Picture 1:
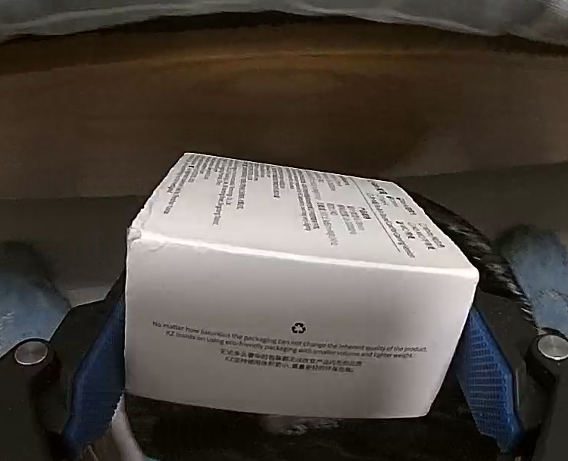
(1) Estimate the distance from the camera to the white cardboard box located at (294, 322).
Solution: Around 9.1 cm.
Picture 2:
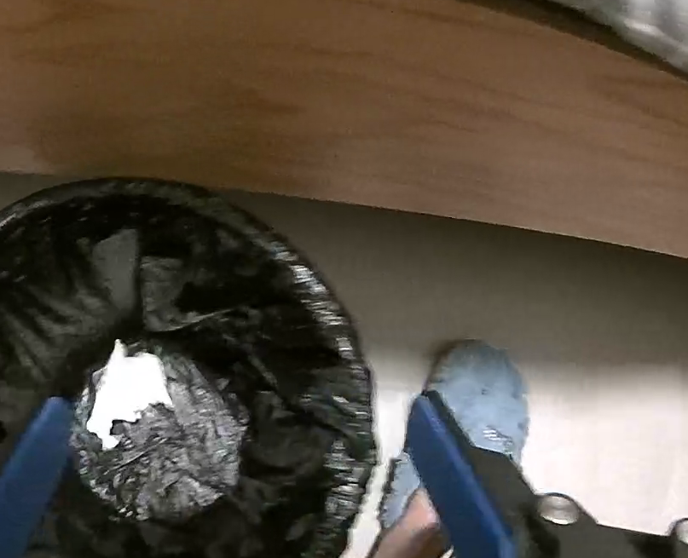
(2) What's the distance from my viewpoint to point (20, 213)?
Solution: Around 27.3 cm.
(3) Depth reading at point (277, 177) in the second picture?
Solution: Around 29.1 cm.
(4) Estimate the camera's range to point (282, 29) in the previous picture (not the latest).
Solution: Around 14.4 cm.
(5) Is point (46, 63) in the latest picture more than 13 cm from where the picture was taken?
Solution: Yes.
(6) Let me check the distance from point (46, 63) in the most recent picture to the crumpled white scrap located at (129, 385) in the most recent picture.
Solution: Around 35.6 cm.
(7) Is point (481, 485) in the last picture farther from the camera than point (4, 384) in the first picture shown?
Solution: Yes.
